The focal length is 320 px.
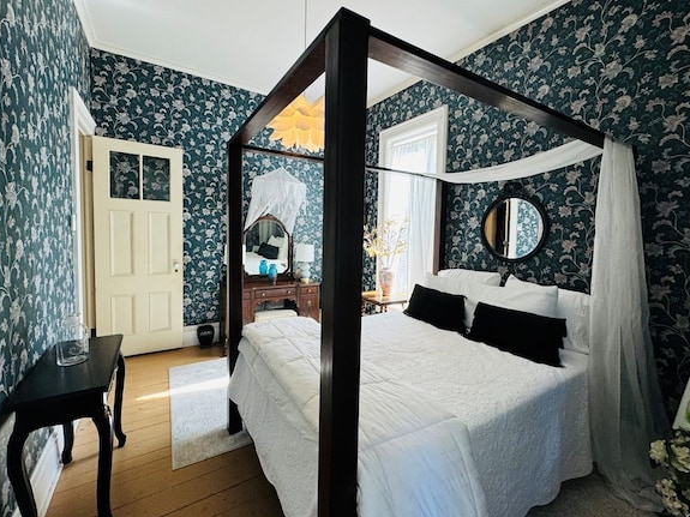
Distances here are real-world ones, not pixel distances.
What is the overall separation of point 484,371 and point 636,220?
121 cm

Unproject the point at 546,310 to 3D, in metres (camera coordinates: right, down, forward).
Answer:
(1.30, 0.33, 2.03)

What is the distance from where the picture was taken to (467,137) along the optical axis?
296cm

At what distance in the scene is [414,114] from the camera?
3.52 metres

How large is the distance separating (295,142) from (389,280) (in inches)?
69.6

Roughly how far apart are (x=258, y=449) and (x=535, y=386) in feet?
4.71

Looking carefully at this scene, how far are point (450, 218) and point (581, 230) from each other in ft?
3.84

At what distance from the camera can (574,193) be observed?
2.22m

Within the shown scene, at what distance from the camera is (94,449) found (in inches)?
84.1

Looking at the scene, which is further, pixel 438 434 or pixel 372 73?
pixel 372 73

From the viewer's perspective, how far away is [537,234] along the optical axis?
2453mm

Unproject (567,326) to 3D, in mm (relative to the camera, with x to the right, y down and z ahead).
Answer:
(1418, 432, 2009)

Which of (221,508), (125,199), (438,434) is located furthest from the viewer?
(125,199)

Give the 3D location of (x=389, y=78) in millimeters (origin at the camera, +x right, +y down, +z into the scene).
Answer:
(509, -2044, 3545)

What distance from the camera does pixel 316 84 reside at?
11.5ft

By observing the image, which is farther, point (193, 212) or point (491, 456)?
point (193, 212)

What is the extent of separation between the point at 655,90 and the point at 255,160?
3.69 meters

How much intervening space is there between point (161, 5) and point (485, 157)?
2.93 meters

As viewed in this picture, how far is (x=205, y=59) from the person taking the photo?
3.32 metres

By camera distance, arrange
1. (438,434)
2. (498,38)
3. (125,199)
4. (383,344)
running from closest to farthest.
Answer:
1. (438,434)
2. (383,344)
3. (498,38)
4. (125,199)

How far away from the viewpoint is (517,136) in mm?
2542

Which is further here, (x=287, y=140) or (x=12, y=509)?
(x=287, y=140)

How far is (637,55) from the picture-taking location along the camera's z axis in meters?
1.88
